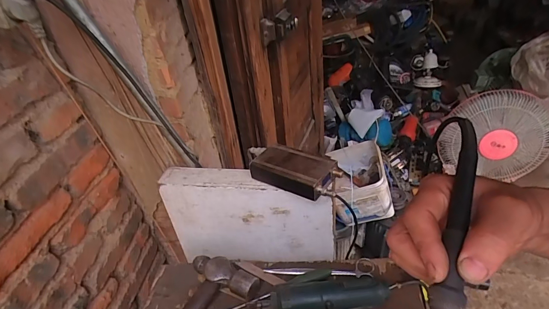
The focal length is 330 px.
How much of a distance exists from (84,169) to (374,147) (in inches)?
35.21

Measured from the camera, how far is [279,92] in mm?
1026

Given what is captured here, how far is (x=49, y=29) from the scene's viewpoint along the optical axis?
617 mm

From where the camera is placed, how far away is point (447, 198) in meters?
0.239

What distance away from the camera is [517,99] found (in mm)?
1230

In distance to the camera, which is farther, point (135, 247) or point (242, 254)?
point (135, 247)

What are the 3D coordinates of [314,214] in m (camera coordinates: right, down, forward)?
(0.077, 0.115, 0.626)

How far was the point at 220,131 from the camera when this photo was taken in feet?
3.046

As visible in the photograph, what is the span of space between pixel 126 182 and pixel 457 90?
1.943 metres

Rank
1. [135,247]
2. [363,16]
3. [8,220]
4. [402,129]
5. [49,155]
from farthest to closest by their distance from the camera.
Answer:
1. [363,16]
2. [402,129]
3. [135,247]
4. [49,155]
5. [8,220]

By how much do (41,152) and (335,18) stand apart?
2004mm

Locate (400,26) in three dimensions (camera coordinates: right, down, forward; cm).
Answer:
(83.7, -85.4, 217.3)

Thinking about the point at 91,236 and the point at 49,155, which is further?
the point at 91,236

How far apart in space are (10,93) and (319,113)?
115.8cm

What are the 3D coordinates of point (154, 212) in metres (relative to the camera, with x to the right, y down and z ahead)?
(-0.334, 0.161, 0.912)

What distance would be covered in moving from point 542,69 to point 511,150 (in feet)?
2.066

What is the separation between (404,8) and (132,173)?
200.6 cm

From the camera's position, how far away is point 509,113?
1.233 meters

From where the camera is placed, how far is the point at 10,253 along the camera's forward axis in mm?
534

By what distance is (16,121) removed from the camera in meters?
0.546

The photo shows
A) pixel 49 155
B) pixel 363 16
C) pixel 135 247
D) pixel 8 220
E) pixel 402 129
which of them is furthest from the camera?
pixel 363 16

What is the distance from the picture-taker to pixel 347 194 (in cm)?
106.3

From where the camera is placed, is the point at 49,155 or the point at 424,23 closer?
the point at 49,155
